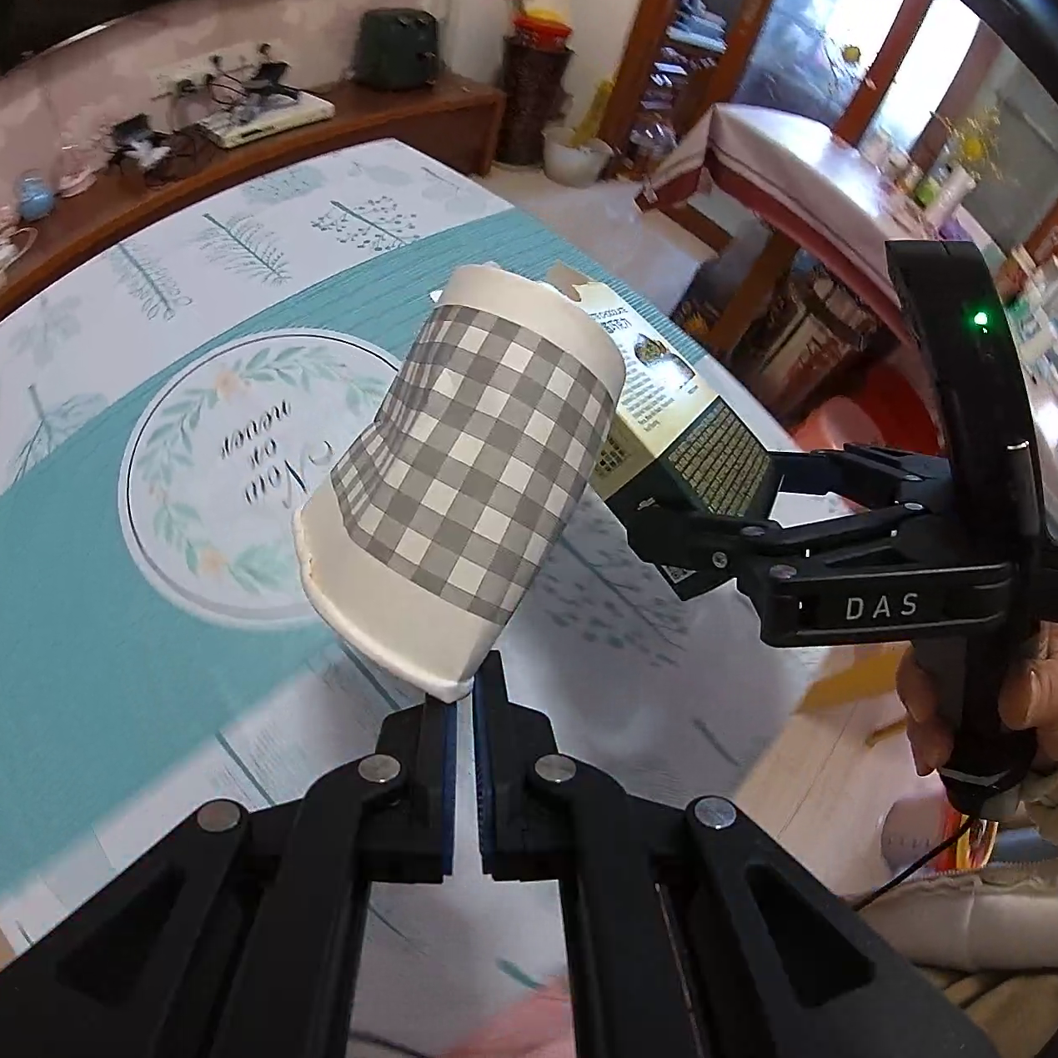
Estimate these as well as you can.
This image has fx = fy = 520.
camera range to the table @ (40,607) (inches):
9
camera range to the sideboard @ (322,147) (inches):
41
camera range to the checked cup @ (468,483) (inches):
4
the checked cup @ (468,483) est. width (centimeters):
5
